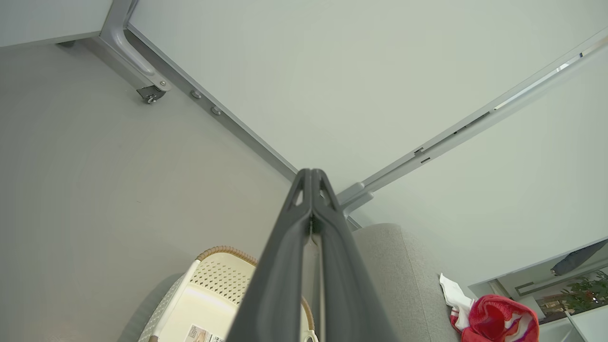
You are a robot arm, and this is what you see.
The depth of the spot at <492, 48> is 632 millimeters.
The camera sees the spot at <441, 82> at a depth of 698 millimeters.
Comparing how far the spot at <174, 316> and the spot at <263, 190> are from the camera, the farther is the spot at <263, 190>.
The distance from the camera to the spot at <394, 102> is 747 millimeters.
Looking through the camera, the spot at <473, 203> is about 950 millimeters away.
